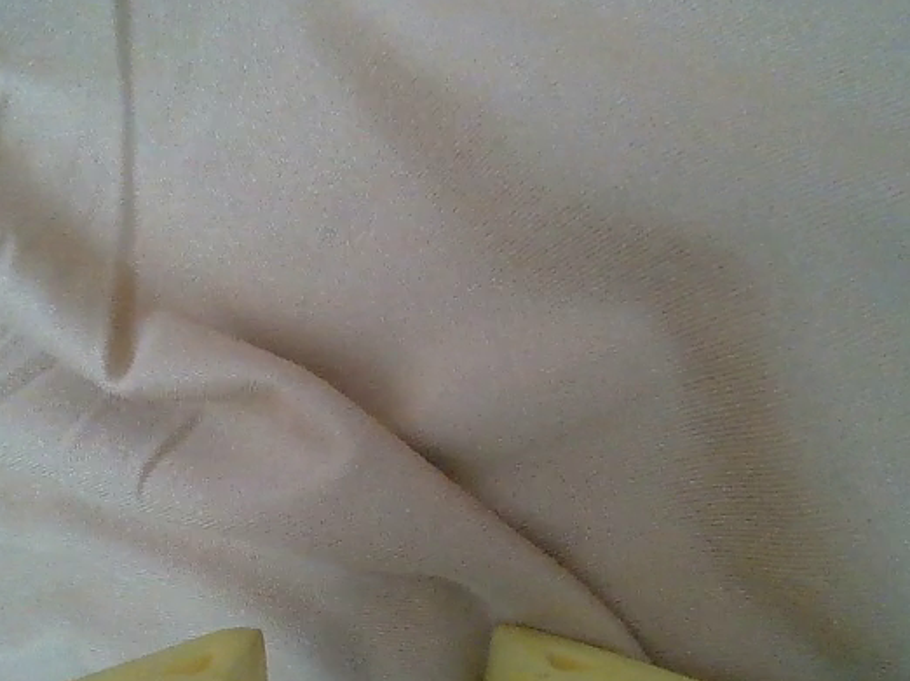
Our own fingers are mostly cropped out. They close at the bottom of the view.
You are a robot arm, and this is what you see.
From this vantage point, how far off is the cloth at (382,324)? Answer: ~9.1 cm
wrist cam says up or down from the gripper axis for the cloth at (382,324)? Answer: up
